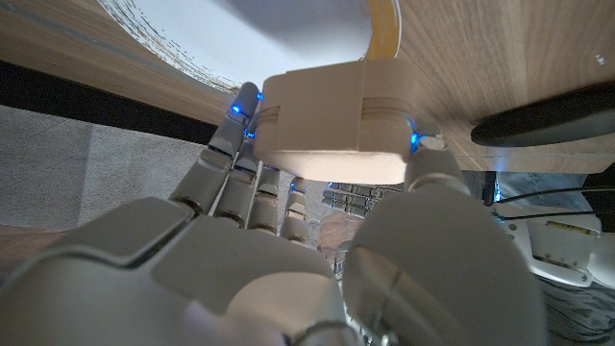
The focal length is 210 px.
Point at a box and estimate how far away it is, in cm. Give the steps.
Pixel: (331, 121)
Edge pixels: (259, 112), (407, 123)
Size in pixels = √((407 - 259)² + (123 - 112)²) = 148 px
Real size ≈ 8.0 cm
Depth = focal length × real size / size in pixels = 210 × 8.0 / 148 = 11.4 cm
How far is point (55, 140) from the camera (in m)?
0.39
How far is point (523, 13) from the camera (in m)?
0.15
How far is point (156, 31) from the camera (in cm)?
21.7
